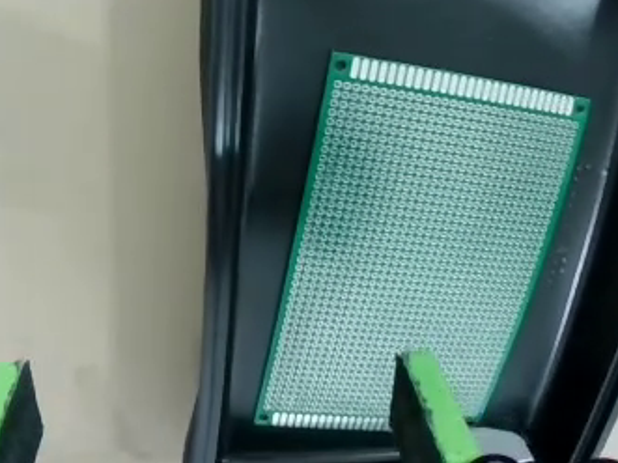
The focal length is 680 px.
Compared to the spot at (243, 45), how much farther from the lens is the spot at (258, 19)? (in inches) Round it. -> 1 inch
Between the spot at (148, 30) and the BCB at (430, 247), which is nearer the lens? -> The spot at (148, 30)
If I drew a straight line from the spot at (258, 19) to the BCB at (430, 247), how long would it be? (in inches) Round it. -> 3 inches
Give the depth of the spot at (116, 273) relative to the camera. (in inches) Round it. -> 7 inches
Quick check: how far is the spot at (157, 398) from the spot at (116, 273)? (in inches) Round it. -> 2 inches
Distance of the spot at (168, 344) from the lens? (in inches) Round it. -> 8 inches
